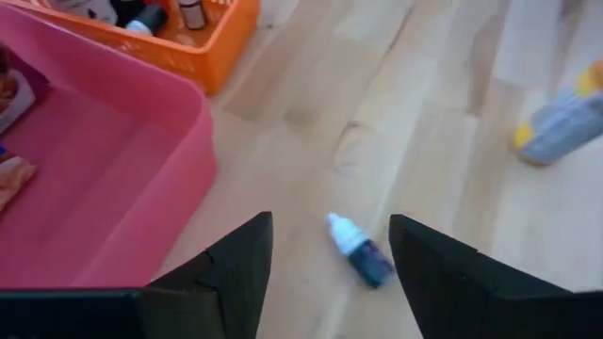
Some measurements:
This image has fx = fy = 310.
EE vertical move in image to aim at the small dropper bottle at [356, 246] = down
wrist cam up-down from the gripper's centerline to the translucent pink plastic tub at [114, 136] (millimetres; positive means up) = 6
L/R of the small dropper bottle at [356, 246] w.r.t. gripper = right
the translucent pink plastic tub at [114, 136] side-to-side offset relative to the gripper (millimetres; count right as positive) = -145
the small dropper bottle at [356, 246] camera distance (millimetres) = 174
remaining gripper advance to the translucent pink plastic tub at [114, 136] (millimetres) = 113
